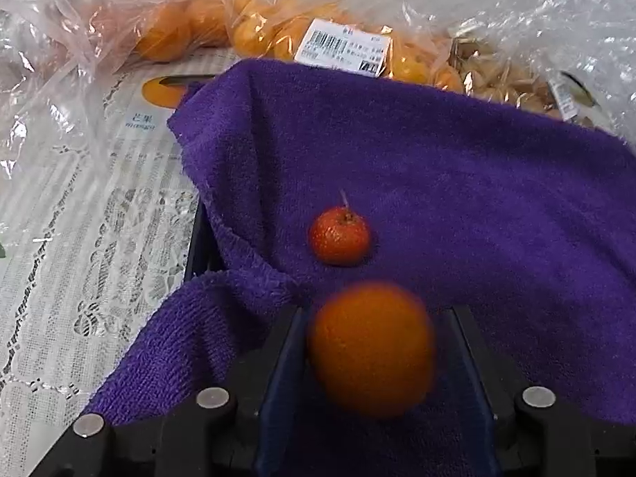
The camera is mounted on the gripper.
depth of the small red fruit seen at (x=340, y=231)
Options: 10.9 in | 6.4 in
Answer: 6.4 in
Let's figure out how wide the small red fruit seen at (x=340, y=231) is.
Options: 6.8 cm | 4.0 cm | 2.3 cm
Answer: 2.3 cm
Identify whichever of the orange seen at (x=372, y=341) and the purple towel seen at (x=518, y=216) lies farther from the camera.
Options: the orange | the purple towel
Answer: the purple towel
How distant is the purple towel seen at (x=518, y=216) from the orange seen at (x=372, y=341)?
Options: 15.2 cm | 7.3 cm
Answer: 15.2 cm
